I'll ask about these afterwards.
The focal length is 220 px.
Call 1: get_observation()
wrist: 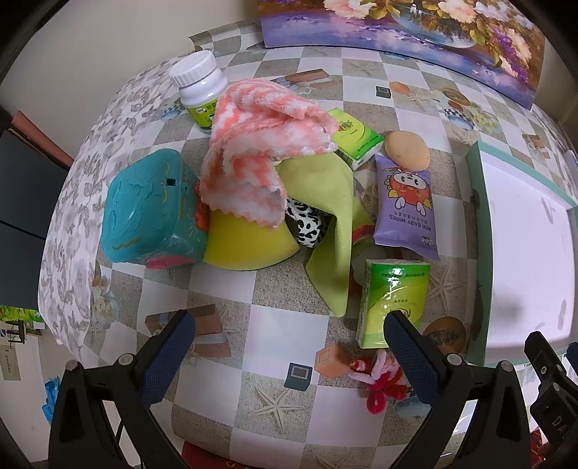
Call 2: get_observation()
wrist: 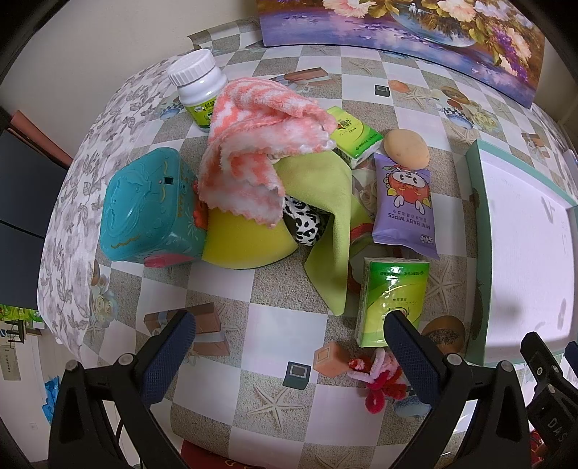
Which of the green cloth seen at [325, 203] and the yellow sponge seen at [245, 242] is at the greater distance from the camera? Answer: The yellow sponge is farther.
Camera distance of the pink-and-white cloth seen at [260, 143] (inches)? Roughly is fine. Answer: Approximately 5 inches.
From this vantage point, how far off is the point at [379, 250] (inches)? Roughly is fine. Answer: Roughly 7 inches from the viewpoint.
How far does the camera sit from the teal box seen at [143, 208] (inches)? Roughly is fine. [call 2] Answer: About 5 inches from the camera.
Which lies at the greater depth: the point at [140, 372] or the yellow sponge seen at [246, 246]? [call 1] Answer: I think the yellow sponge seen at [246, 246].
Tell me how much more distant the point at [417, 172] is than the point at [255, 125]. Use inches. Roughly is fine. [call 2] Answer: The point at [417, 172] sits 1 inch further back.
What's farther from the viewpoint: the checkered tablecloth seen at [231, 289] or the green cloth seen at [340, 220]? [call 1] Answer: That would be the checkered tablecloth.
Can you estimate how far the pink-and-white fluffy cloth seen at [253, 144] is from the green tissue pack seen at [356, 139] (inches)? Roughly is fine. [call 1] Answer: It's about 4 inches.
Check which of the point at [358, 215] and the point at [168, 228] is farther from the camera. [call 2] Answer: My answer is the point at [358, 215].
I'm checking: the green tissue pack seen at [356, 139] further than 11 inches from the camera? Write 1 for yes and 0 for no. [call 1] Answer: 0
